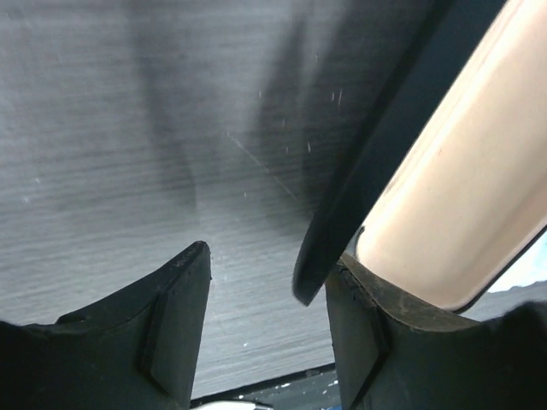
distance from camera to the point at <468, 256>	16.6 cm.
farther item, the point at <479, 271> vs the point at <269, 373>	The point at <269, 373>.
depth of the point at <355, 125>	15.3 cm.
the point at <506, 119> camera range	15.3 cm.
the point at <6, 84> distance from lens	11.0 cm.
